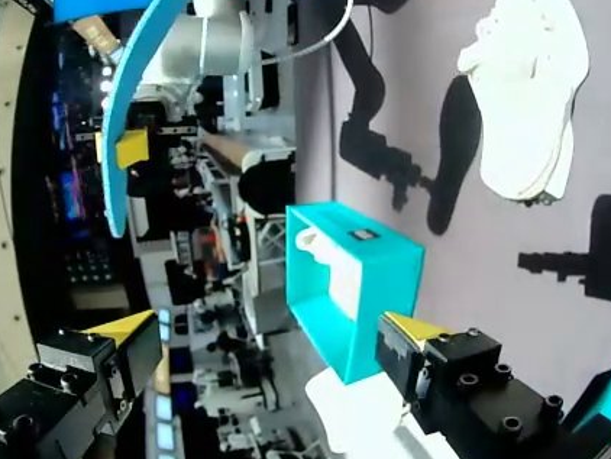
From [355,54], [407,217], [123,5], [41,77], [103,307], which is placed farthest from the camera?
[103,307]

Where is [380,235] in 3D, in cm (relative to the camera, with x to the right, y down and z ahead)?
(14.7, 1.3, 59.3)

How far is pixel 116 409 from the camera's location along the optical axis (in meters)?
0.065

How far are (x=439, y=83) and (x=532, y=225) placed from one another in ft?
0.863

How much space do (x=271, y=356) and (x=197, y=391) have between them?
1.861m

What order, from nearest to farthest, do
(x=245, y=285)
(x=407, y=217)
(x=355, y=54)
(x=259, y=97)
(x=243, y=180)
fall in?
(x=407, y=217) → (x=355, y=54) → (x=243, y=180) → (x=245, y=285) → (x=259, y=97)

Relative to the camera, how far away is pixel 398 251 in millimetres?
522

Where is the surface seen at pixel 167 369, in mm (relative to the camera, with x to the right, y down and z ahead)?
(-2977, 3237, 5865)

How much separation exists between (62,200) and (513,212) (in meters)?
6.779

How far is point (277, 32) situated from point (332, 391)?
360.2 centimetres

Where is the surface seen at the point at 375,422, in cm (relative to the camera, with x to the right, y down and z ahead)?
(37.9, 97.9, 130.9)

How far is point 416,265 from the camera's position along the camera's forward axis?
536 mm

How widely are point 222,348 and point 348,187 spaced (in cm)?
554.6

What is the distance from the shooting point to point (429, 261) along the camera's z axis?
523 millimetres

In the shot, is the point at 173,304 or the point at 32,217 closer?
the point at 32,217

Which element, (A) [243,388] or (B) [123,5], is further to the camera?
(A) [243,388]

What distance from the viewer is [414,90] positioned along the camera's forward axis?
0.479 m

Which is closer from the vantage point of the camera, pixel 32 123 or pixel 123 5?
pixel 123 5

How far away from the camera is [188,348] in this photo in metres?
6.187

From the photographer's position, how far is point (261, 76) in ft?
10.558

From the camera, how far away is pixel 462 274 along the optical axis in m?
0.449

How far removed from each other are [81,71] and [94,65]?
0.296 m

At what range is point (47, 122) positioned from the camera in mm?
4110
